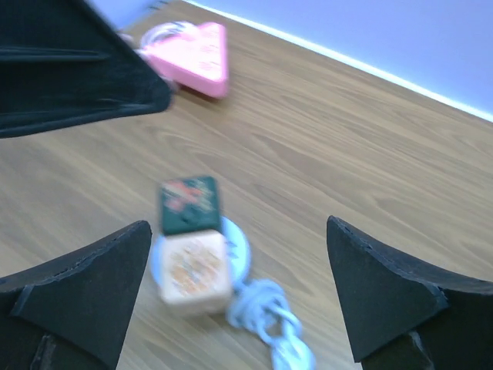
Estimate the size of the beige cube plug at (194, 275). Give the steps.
Actual span ≈ 6.7 cm
Edges: (189, 233), (199, 314)
Span in pixels = √((199 − 189)² + (314 − 233)²) = 82 px
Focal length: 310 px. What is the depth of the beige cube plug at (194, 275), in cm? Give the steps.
Distance = focal length × actual span ÷ span in pixels = 310 × 6.7 ÷ 82 = 25.3 cm
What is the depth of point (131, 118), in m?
0.458
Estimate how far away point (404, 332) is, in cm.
7.5
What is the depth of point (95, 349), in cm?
9.8
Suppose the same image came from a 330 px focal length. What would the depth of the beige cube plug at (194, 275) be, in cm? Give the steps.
Distance = focal length × actual span ÷ span in pixels = 330 × 6.7 ÷ 82 = 27.0 cm
